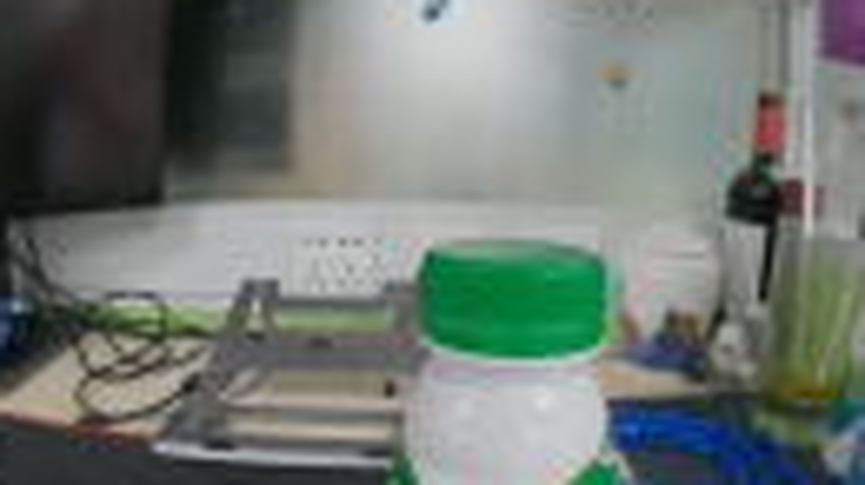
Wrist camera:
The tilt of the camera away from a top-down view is 79 deg.
